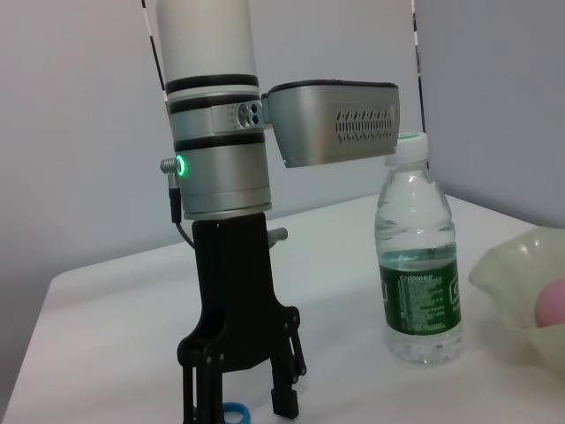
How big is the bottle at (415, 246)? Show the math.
Physical size ≈ 17.8 cm
Endpoints: (407, 133), (424, 365)
Size in the image = √((424 - 407)² + (365 - 133)²) = 233 px
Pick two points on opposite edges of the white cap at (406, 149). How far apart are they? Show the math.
Physical size ≈ 2.2 cm
Endpoints: (404, 133), (408, 163)
Size in the image = √((408 - 404)² + (163 - 133)²) = 30 px
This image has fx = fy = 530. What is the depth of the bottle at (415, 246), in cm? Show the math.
Distance = focal length · physical size / size in the image = 530 · 17.8 / 233 = 40.5 cm
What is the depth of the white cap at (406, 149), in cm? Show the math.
Distance = focal length · physical size / size in the image = 530 · 2.2 / 30 = 38.9 cm
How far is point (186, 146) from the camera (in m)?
0.302
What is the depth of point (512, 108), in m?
0.674
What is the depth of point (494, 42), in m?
0.676
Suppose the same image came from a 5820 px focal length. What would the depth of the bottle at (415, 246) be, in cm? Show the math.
Distance = focal length · physical size / size in the image = 5820 · 17.8 / 233 = 444.6 cm
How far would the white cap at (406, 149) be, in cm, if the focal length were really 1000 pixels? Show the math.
Distance = focal length · physical size / size in the image = 1000 · 2.2 / 30 = 73.3 cm
